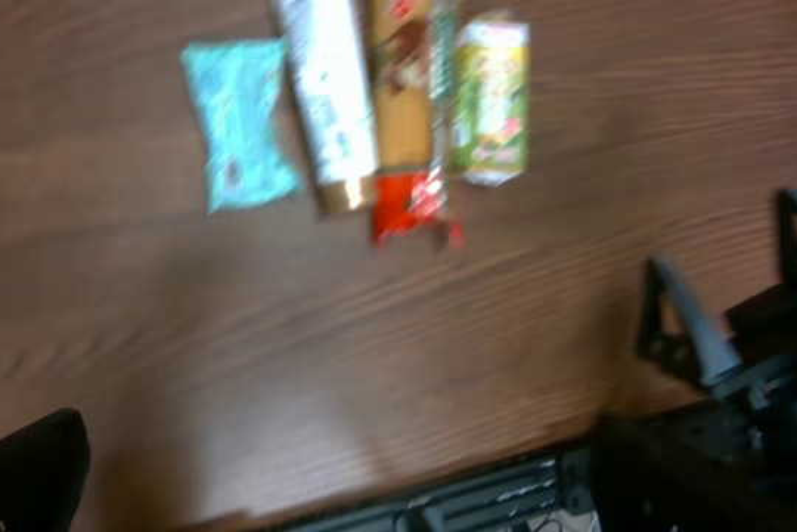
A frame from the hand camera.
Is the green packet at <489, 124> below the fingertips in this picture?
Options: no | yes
no
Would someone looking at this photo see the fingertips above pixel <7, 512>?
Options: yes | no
yes
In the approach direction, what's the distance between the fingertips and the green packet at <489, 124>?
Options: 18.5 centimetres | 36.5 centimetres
36.5 centimetres
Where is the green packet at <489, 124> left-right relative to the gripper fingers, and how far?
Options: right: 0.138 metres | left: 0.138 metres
right: 0.138 metres
